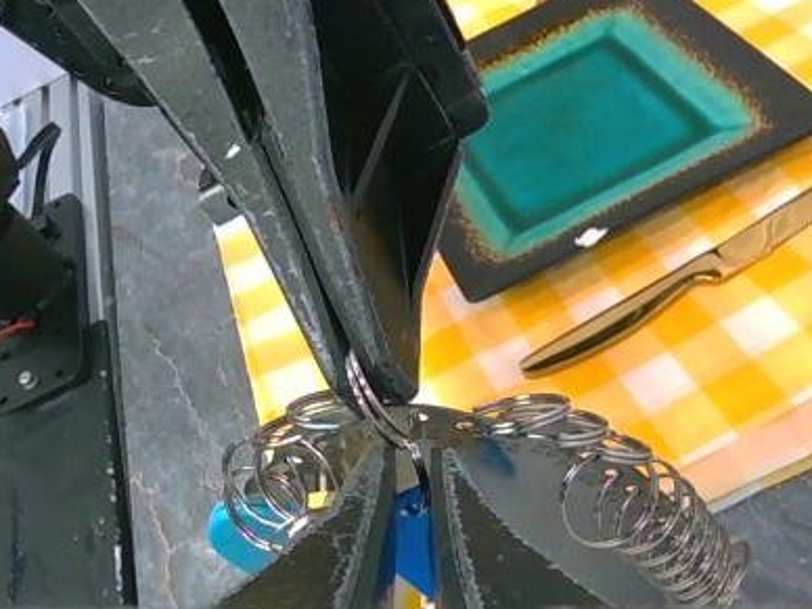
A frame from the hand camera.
Prompt: After mirroring the image top-to-bottom, is the plate near 630,101 on the left or right side?
Response: right

Prompt: Would the knife near 718,264 mostly fit inside a crop of the image's left half?
Response: no

Prompt: Sliding the camera sideways to centre the plate near 630,101, which way should it move, left or right?
Response: right

Prompt: For a narrow frame that holds only half the photo, left or right, which half should go in so the knife near 718,264 is excluded?
Response: left

